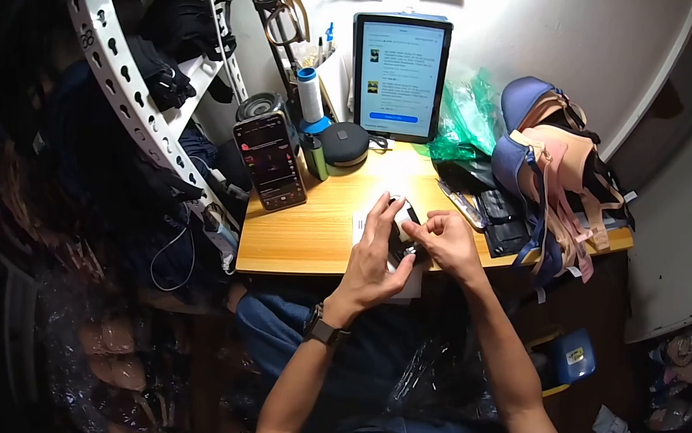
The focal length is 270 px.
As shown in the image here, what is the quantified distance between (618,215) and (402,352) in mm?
533

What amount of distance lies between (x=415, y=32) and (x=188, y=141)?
565mm

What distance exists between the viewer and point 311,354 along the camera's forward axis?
289 millimetres

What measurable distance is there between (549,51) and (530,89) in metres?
0.16

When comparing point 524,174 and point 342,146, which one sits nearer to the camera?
point 524,174

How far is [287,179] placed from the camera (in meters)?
0.42

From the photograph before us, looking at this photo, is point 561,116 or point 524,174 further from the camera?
point 561,116

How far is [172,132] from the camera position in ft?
0.96

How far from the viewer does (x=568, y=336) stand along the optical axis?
0.50 meters

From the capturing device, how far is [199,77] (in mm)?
346

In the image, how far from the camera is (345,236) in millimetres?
423

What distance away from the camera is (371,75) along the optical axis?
429 millimetres

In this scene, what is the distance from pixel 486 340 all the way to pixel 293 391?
0.782ft

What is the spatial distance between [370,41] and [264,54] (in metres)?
0.26

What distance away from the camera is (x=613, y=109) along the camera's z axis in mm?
447

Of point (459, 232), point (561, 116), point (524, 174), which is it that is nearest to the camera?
point (459, 232)

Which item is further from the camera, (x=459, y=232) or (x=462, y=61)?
(x=462, y=61)

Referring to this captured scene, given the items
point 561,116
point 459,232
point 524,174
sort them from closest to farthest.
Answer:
point 459,232 → point 524,174 → point 561,116

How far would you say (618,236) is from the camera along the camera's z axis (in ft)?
1.12

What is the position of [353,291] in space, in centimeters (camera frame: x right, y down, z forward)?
(0.8, 8.6, 30.6)

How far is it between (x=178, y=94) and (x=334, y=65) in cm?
29.4

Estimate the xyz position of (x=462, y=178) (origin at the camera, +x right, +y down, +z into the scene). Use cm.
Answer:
(20.4, -6.6, 44.5)

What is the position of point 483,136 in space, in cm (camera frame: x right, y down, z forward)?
(25.2, -15.0, 44.5)
